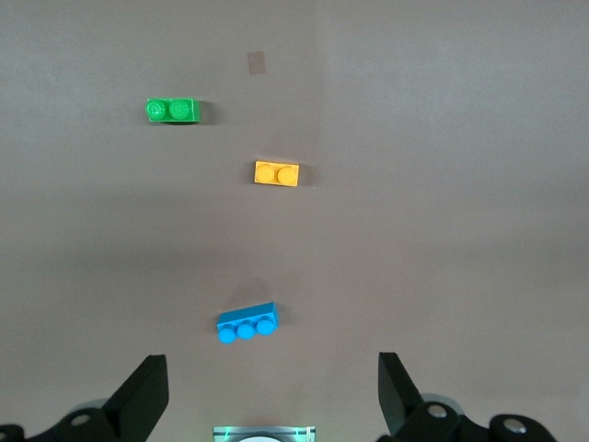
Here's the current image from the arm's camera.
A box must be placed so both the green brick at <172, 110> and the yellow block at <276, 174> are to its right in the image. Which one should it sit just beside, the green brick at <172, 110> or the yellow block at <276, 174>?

the green brick

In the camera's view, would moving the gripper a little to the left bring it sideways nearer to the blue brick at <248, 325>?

yes

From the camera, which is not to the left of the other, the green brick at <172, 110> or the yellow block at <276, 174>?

the yellow block

